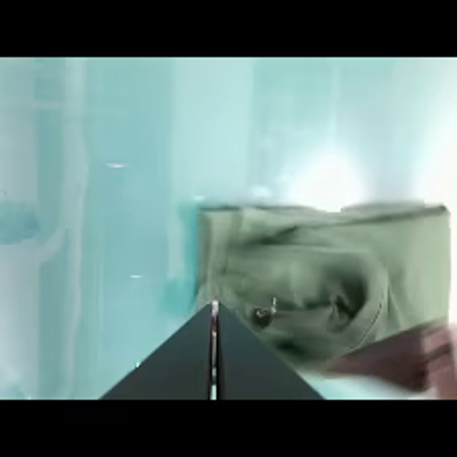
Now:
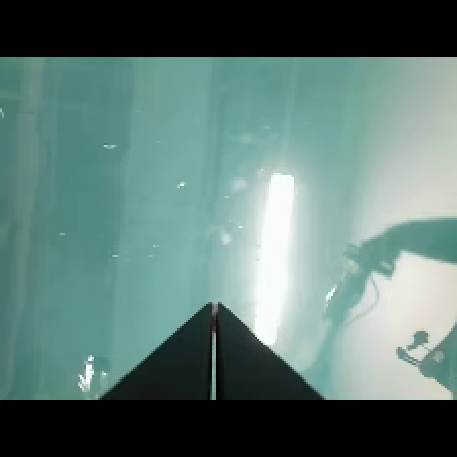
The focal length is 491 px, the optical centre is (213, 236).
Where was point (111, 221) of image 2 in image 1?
[124, 241]
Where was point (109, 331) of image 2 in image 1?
[129, 354]
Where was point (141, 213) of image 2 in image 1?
[155, 231]
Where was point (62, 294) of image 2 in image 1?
[78, 320]
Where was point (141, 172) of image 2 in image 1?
[153, 188]
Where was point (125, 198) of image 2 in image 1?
[137, 217]
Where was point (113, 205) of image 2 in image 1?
[125, 224]
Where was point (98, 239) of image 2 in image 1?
[112, 261]
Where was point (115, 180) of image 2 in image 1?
[125, 199]
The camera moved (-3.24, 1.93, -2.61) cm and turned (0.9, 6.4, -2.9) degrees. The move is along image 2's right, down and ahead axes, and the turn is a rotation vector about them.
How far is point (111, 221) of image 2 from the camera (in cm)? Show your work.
Same point in image 1: (124, 241)
Lens distortion: small
With the camera's turn undone = (124, 241) rotated by (-0.9, -6.4, 2.9) degrees = (66, 243)
Disparity in x = 66 − 111 = -45 px
Pixels from centre = 66 − 213 = -147 px
Depth = (focal length × move right − pixels from centre × move ahead) ÷ disparity = (491 × (-3.24) − (-147) × (-2.61)) ÷ (-45) = (-1590.84 − 383.67) ÷ (-45) = -1974.51 ÷ (-45) = 43.9 cm
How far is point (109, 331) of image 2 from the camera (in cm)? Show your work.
Same point in image 1: (129, 354)
Lens distortion: small
With the camera's turn undone = (129, 354) rotated by (-0.9, -6.4, 2.9) degrees = (64, 360)
Disparity in x = 64 − 109 = -45 px
Pixels from centre = 64 − 213 = -149 px
Depth = (focal length × move right − pixels from centre × move ahead) ÷ disparity = (491 × (-3.24) − (-149) × (-2.61)) ÷ (-45) = (-1590.84 − 388.89) ÷ (-45) = -1979.73 ÷ (-45) = 44.0 cm
